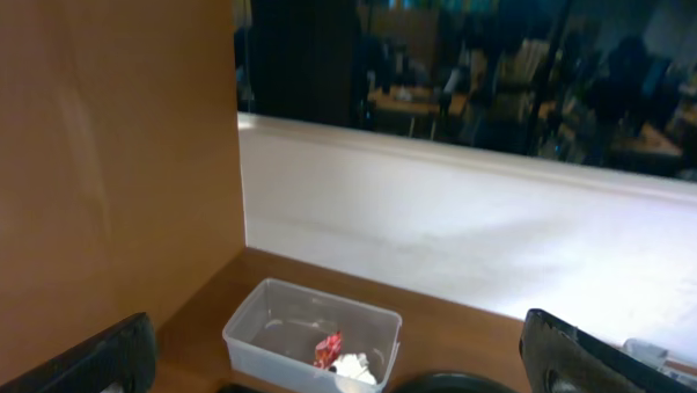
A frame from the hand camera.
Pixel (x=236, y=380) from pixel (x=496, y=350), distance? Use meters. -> approximately 0.550m
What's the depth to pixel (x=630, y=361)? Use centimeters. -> approximately 6.7cm
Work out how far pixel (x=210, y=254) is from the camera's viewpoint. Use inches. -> approximately 37.3in
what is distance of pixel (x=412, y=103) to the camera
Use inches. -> approximately 66.3in
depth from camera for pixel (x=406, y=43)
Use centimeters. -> approximately 158.7cm
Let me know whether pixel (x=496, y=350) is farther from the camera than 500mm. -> yes
